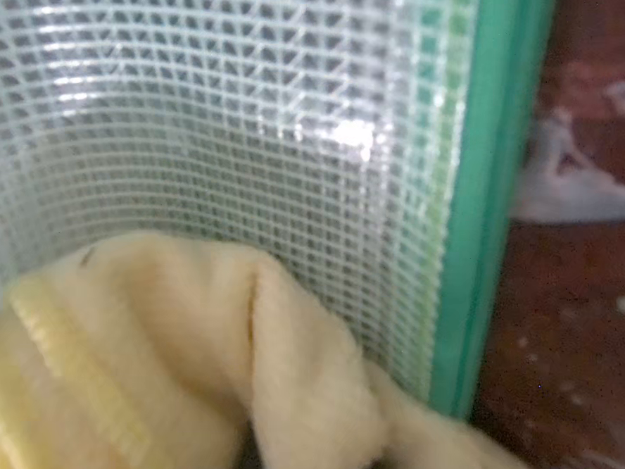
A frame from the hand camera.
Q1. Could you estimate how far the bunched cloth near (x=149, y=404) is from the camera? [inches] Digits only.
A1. 3.0

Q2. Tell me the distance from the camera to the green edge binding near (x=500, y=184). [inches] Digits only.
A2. 2.4

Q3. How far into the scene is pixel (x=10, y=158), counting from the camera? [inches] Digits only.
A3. 3.3

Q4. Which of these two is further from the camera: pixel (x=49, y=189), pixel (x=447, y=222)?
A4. pixel (x=49, y=189)

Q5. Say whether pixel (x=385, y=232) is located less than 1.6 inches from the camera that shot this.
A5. No.

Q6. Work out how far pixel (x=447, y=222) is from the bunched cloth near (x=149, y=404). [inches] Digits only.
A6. 2.0

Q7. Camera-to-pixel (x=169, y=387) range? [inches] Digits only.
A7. 3.1

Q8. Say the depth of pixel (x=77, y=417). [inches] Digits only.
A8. 3.0

